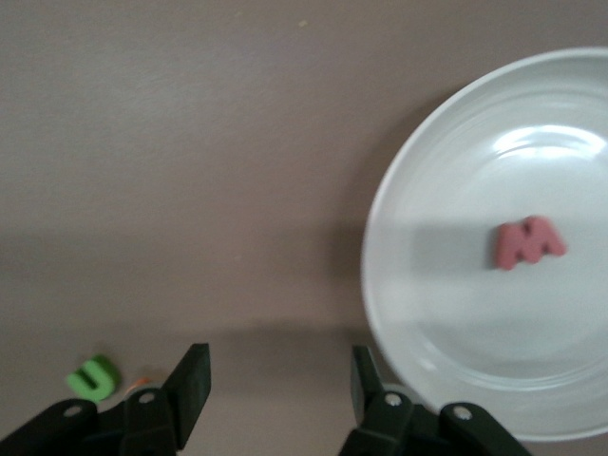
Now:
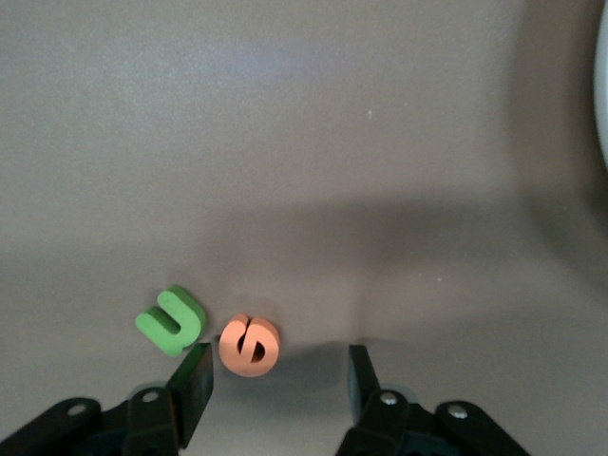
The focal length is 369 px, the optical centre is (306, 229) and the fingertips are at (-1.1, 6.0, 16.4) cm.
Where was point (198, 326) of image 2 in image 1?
[111, 385]
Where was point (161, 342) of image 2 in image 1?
[83, 395]
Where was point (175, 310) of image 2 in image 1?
[95, 373]
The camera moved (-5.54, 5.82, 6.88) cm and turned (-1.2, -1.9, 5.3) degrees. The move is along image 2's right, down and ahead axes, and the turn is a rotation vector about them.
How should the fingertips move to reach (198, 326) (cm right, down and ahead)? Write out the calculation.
Same point in image 1: (111, 385)
Lens distortion: small
Corrected for the turn = (111, 385) rotated by (1.2, 1.9, -5.3) degrees = (142, 390)
Parallax in y = 390 − 326 = 64 px
Pixels from centre = 390 − 229 = 161 px
Depth = (focal length × move down − pixels from centre × move ahead) ÷ parallax = (369 × 5.82 − 161 × 6.88) ÷ 64 = (2147.58 − 1107.68) ÷ 64 = 1039.9 ÷ 64 = 16.2 cm
Right of the camera = (x − centre x) × depth ÷ focal length = (198 − 306) × 16.2 ÷ 369 = -4.7 cm
Down from the camera = (y − centre y) × depth ÷ focal length = (326 − 229) × 16.2 ÷ 369 = 4.3 cm
From the fingertips = (right, down, depth) − fingertips = (-4.7, 4.3, 16.2) − (-1.1, 6.0, 16.4) = (-3.6, -1.7, -0.2) cm
Between the fingers? maybe
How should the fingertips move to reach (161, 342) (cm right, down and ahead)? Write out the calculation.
Same point in image 1: (83, 395)
Lens distortion: small
Corrected for the turn = (83, 395) rotated by (1.2, 1.9, -5.3) degrees = (117, 402)
Parallax in y = 402 − 342 = 60 px
Pixels from centre = 402 − 229 = 173 px
Depth = (focal length × move down − pixels from centre × move ahead) ÷ parallax = (369 × 5.82 − 173 × 6.88) ÷ 60 = (2147.58 − 1190.24) ÷ 60 = 957.34 ÷ 60 = 16.0 cm
Right of the camera = (x − centre x) × depth ÷ focal length = (161 − 306) × 16.0 ÷ 369 = -6.3 cm
Down from the camera = (y − centre y) × depth ÷ focal length = (342 − 229) × 16.0 ÷ 369 = 4.9 cm
From the fingertips = (right, down, depth) − fingertips = (-6.3, 4.9, 16.0) − (-1.1, 6.0, 16.4) = (-5.2, -1.1, -0.4) cm
Between the fingers? no
